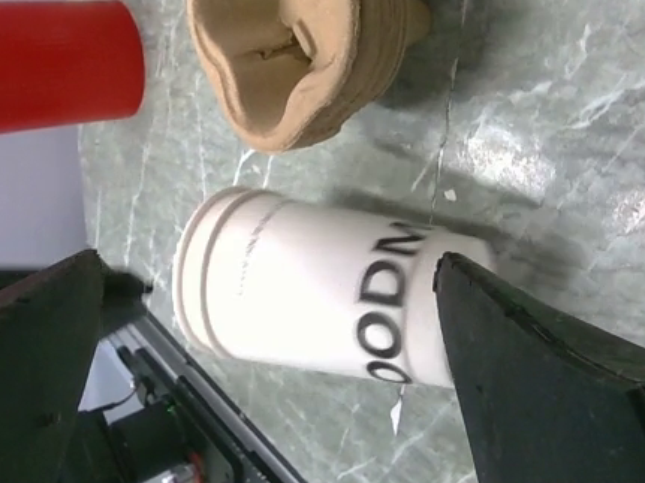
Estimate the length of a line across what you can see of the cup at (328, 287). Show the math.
True size ≈ 6.8 cm
Opposite edges: (312, 368), (345, 210)
Size in pixels = √((345 - 312)² + (368 - 210)²) = 161 px
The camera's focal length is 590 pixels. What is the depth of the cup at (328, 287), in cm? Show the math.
Distance = focal length × true size / size in pixels = 590 × 6.8 / 161 = 24.9 cm
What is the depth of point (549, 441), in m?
0.083
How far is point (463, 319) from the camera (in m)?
0.126
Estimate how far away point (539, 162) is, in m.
0.232
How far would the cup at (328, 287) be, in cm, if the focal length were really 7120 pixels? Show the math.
Distance = focal length × true size / size in pixels = 7120 × 6.8 / 161 = 300.7 cm
